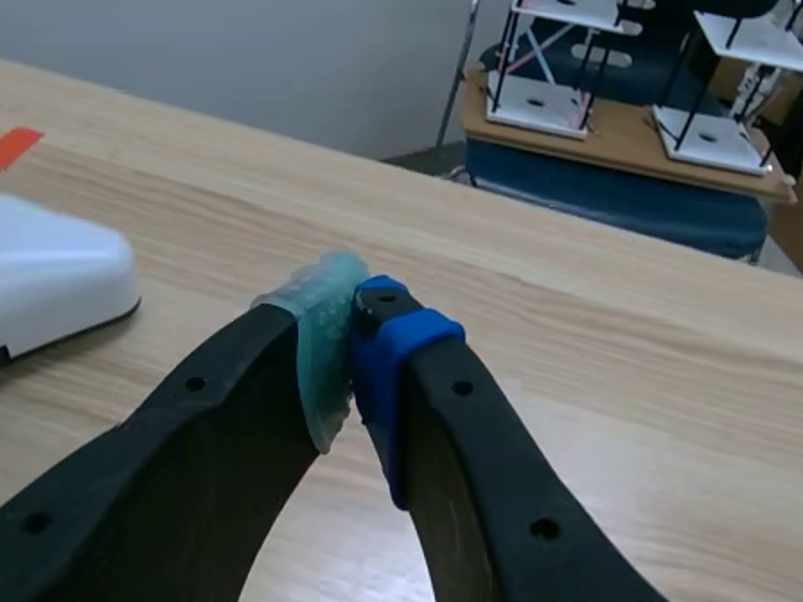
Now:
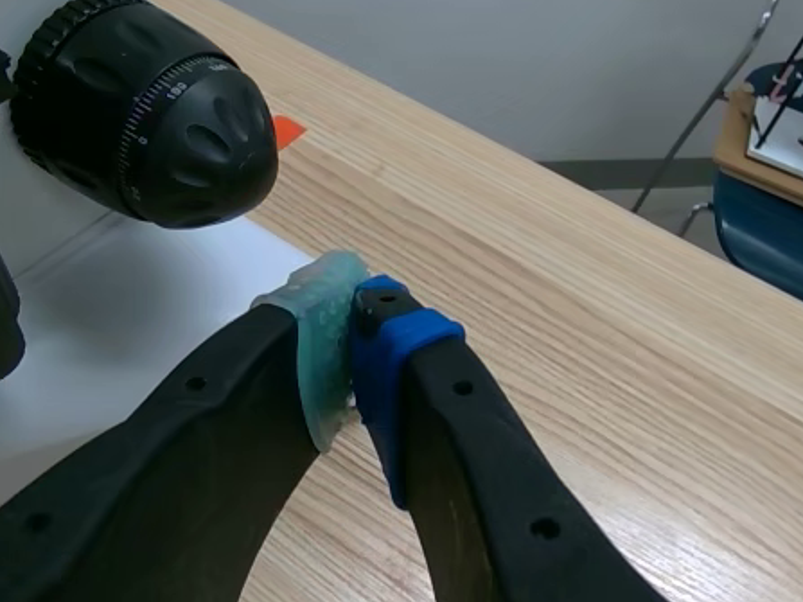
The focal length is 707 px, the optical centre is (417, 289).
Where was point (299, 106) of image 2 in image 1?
[34, 117]
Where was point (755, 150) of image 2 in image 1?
[492, 114]
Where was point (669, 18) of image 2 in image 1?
[404, 20]
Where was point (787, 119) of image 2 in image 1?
[512, 84]
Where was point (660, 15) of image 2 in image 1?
[396, 18]
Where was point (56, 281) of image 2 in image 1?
out of view
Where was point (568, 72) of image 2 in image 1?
[330, 82]
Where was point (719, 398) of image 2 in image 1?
[413, 264]
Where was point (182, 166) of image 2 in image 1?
out of view
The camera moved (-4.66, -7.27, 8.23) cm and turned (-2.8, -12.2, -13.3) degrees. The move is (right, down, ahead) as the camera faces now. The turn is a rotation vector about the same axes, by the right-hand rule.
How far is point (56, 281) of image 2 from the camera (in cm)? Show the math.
In image 1: out of view, so can't triangulate
Depth by eye ≈ 22.2 cm
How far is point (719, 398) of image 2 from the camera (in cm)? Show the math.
In image 1: (413, 264)
Lens distortion: small
Corrected for the turn = (413, 264) rotated by (2.8, 12.2, 13.3) degrees = (575, 246)
Shift in y = 246 - 398 = -152 px
Pixels from centre = 246 - 289 = -43 px
Depth = (focal length × move down - pixels from centre × move ahead) / shift = (707 × (-7.27) - (-43) × 8.23) / (-152) = (-5139.89 - (-353.89)) / (-152) = -4786 / (-152) = 31.5 cm
